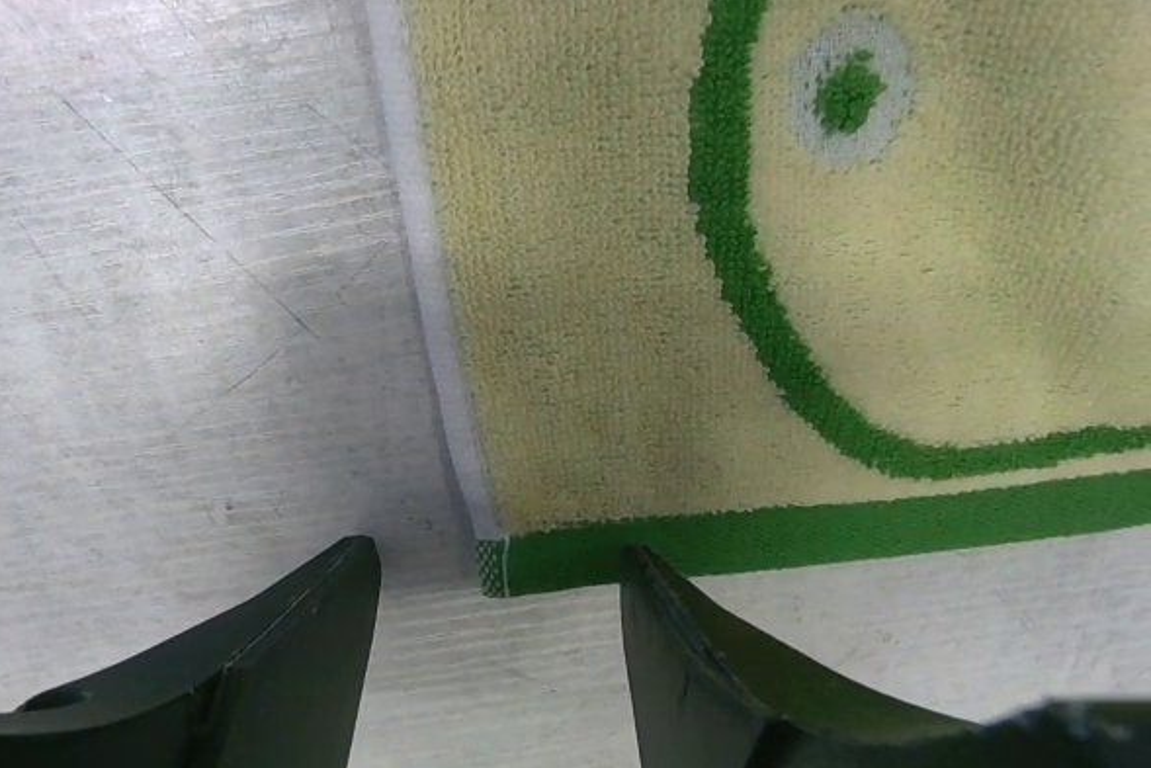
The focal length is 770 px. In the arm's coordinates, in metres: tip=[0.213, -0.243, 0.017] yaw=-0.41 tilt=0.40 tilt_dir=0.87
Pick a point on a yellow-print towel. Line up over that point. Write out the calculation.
Yellow-print towel: pixel (784, 266)
Spot straight below the gripper: (494, 548)
Gap right in the picture: about 0.049 m
Gap up in the picture: about 0.055 m
Picture right, in the arm's axes = (cos(yaw), sin(yaw)) = (cos(-0.41), sin(-0.41)) = (0.917, -0.399)
Picture up, in the arm's axes = (-sin(yaw), cos(yaw)) = (0.399, 0.917)
Move = gap right * picture right + gap up * picture up = 0.049 * (0.917, -0.399) + 0.055 * (0.399, 0.917) = (0.067, 0.031) m
Target = tip + move = (0.213, -0.243) + (0.067, 0.031) = (0.280, -0.212) m
Length of the move = sqrt(0.067^2 + 0.031^2) = 0.074 m
Already lined up (within 0.02 m)? 0.074 >= 0.02, so no
